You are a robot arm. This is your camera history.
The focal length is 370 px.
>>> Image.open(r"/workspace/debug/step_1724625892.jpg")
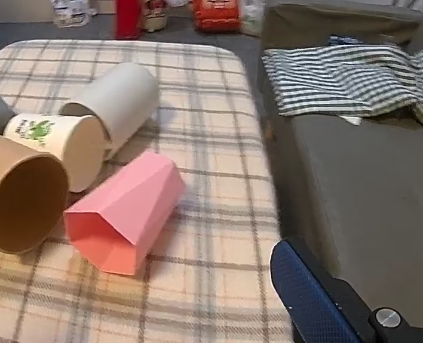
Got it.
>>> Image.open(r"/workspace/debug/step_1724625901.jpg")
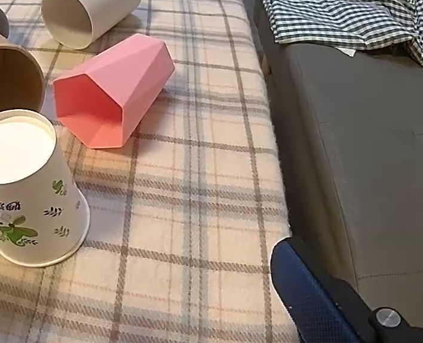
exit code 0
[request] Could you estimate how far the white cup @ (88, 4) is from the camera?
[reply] 12.0 in
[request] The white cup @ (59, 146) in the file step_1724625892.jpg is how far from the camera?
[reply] 11.2 in
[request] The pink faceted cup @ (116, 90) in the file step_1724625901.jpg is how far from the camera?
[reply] 9.3 in
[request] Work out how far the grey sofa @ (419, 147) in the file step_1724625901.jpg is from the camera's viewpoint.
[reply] 25.3 in
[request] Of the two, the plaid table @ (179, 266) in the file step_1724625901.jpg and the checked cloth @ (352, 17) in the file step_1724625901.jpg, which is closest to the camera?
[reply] The plaid table
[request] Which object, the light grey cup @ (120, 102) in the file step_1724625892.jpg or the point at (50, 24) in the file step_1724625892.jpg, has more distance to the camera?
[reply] The point at (50, 24) in the file step_1724625892.jpg
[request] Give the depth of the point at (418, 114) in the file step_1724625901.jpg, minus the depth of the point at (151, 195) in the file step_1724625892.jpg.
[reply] 16.8 in
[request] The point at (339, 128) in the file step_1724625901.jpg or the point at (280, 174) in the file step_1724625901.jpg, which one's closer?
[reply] The point at (280, 174) in the file step_1724625901.jpg
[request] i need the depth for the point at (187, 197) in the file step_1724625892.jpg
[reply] 13.7 in
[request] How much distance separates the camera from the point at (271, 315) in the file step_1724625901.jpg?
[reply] 8.7 in
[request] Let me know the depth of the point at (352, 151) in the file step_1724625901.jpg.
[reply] 24.0 in
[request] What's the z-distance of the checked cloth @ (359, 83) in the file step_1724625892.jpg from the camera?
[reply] 34.8 in
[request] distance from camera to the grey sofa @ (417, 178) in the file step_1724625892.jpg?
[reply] 28.2 in
